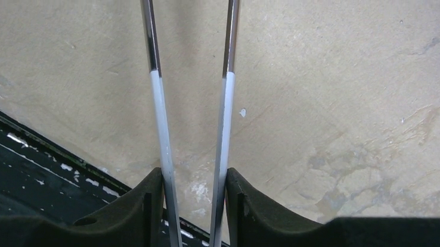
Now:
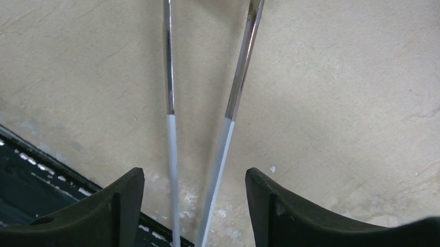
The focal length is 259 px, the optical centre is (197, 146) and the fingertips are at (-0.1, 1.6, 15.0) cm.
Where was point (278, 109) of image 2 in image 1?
[248, 38]
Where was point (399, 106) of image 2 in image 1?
[387, 40]
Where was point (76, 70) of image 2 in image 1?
out of view
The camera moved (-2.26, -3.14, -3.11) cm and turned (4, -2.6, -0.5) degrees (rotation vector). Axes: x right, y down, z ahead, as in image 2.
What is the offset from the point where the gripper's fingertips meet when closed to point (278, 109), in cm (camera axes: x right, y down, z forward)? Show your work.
Match in image 1: (248, 38)
Lens distortion: small
Corrected for the turn = (248, 38) rotated by (-4, 2.6, 0.5) degrees = (260, 58)
Disparity in y = 58 - 109 = -51 px
Pixels from centre = 58 - 146 = -88 px
Depth = (focal length · move down - pixels from centre · move ahead) / disparity = (259 · (-3.14) - (-88) · (-3.11)) / (-51) = (-813.26 - 273.68) / (-51) = -1086.94 / (-51) = 21.3 cm
Right of the camera = (x - centre x) · depth / focal length = (278 - 197) · 21.3 / 259 = 6.7 cm
Down from the camera = (y - centre y) · depth / focal length = (109 - 146) · 21.3 / 259 = -3.0 cm
From the fingertips = (right, down, depth) - fingertips = (6.7, -3.0, 21.3) - (-0.1, 1.6, 15.0) = (6.8, -4.6, 6.3) cm
If I closed now, would that point be between the fingertips? no
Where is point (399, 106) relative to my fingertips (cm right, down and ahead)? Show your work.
Match in image 1: (387, 40)
Lens distortion: small
Corrected for the turn = (387, 40) rotated by (-4, 2.6, 0.5) degrees = (401, 59)
Disparity in y = 59 - 106 = -47 px
Pixels from centre = 59 - 146 = -87 px
Depth = (focal length · move down - pixels from centre · move ahead) / disparity = (259 · (-3.14) - (-87) · (-3.11)) / (-47) = (-813.26 - 270.57) / (-47) = -1083.83 / (-47) = 23.1 cm
Right of the camera ≈ 18.3 cm
Down from the camera ≈ -3.6 cm
From the fingertips = (right, down, depth) - fingertips = (18.3, -3.6, 23.1) - (-0.1, 1.6, 15.0) = (18.4, -5.2, 8.1) cm
If I closed now, would that point be between the fingertips? no
